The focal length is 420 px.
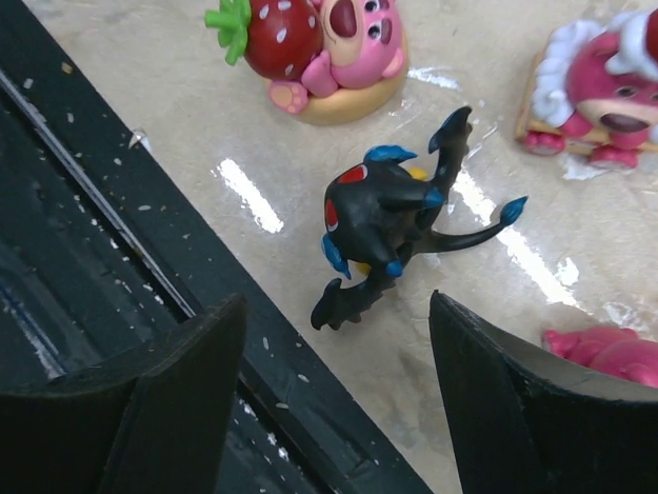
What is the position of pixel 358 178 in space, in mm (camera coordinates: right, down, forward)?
(9, -21, 130)

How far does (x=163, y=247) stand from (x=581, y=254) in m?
0.189

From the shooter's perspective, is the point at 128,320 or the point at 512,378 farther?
the point at 128,320

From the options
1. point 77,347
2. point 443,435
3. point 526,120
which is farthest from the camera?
point 77,347

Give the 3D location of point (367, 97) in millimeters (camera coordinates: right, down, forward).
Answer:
(16, -60, 166)

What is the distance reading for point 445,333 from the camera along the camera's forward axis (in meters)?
0.126

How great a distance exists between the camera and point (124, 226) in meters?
0.206

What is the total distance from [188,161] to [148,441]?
146mm

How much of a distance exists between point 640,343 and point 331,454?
13.5 centimetres

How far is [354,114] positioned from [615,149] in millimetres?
101

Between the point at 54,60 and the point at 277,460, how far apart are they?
0.223 meters

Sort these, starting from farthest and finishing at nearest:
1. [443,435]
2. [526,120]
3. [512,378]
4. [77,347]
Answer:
[77,347], [443,435], [526,120], [512,378]

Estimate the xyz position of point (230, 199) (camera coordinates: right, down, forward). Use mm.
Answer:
(-46, -22, 194)

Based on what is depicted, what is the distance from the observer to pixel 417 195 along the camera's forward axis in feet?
0.396

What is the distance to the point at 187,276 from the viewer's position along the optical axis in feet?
0.658

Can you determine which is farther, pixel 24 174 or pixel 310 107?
pixel 24 174

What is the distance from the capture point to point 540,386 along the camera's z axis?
6.7 centimetres

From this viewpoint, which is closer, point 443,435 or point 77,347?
point 443,435

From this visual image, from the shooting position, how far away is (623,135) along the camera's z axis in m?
0.139

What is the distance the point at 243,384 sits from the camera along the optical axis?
0.196 metres

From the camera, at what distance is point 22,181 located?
207mm

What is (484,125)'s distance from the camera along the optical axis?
0.572 ft

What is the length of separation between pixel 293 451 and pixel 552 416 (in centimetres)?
15.8
